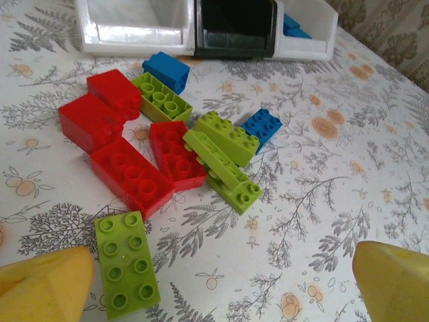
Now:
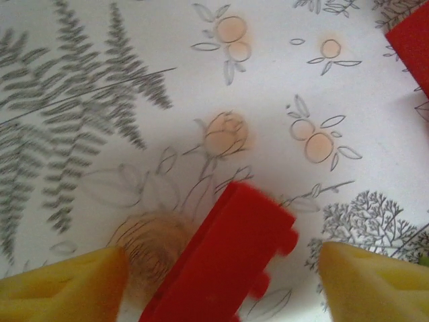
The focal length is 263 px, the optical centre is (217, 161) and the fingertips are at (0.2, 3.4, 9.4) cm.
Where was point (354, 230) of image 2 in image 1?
[52, 224]
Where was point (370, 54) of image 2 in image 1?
[56, 142]
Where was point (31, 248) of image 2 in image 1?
out of view
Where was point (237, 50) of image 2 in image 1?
out of view
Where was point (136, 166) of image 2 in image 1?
out of view
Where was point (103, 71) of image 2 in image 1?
out of view
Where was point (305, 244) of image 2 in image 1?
[17, 240]
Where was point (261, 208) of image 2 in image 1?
out of view
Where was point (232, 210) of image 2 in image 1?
out of view
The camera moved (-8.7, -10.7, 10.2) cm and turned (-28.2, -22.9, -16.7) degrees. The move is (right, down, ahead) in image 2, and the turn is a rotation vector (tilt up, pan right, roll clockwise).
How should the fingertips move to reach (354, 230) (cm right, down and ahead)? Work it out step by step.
In image 1: (52, 224)
Lens distortion: small
Without the rotation = (52, 224) rotated by (28.2, 22.9, 16.7) degrees = (180, 61)
Parallax in x = 180 - 354 = -174 px
Pixels from centre = 180 - 217 = -37 px
Depth = (focal length * move right - pixels from centre * move ahead) / parallax = (263 * (-8.7) - (-37) * 10.2) / (-174) = (-2288.1 - (-377.4)) / (-174) = -1910.7 / (-174) = 11.0 cm
Right of the camera = (x - centre x) * depth / focal length = (354 - 217) * 11.0 / 263 = 5.7 cm
Down from the camera = (y - centre y) * depth / focal length = (230 - 161) * 11.0 / 263 = 2.9 cm
Offset = (right, down, depth) - fingertips = (5.7, 2.9, 11.0) - (0.2, 3.4, 9.4) = (5.5, -0.5, 1.6) cm
Would closing now pinch that exact spot? no
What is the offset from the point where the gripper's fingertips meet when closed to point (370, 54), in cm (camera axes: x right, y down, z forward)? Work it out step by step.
In image 1: (56, 142)
Lens distortion: small
Without the rotation = (56, 142) rotated by (28.2, 22.9, 16.7) degrees = (192, -27)
Parallax in x = 192 - 370 = -178 px
Pixels from centre = 192 - 217 = -25 px
Depth = (focal length * move right - pixels from centre * move ahead) / parallax = (263 * (-8.7) - (-25) * 10.2) / (-178) = (-2288.1 - (-255)) / (-178) = -2033.1 / (-178) = 11.4 cm
Right of the camera = (x - centre x) * depth / focal length = (370 - 217) * 11.4 / 263 = 6.6 cm
Down from the camera = (y - centre y) * depth / focal length = (54 - 161) * 11.4 / 263 = -4.6 cm
Offset = (right, down, depth) - fingertips = (6.6, -4.6, 11.4) - (0.2, 3.4, 9.4) = (6.4, -8.0, 2.0) cm
Would closing now pinch that exact spot? no
